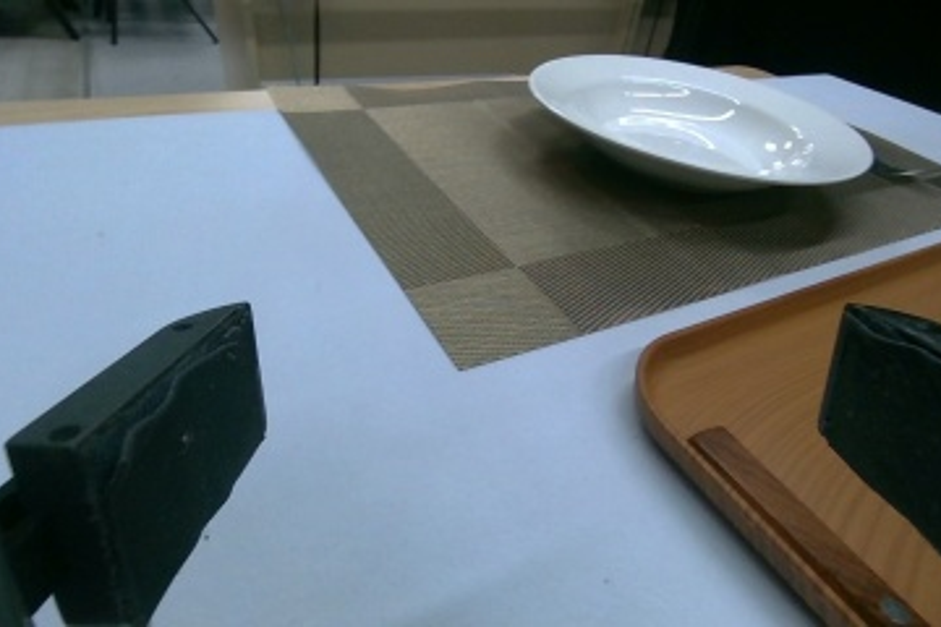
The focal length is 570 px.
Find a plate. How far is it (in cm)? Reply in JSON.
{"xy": [701, 126], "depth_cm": 41.4}
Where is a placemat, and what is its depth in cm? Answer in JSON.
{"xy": [539, 246], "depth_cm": 27.5}
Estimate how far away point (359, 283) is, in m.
0.24
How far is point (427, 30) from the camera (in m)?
1.52
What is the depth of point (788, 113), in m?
0.40
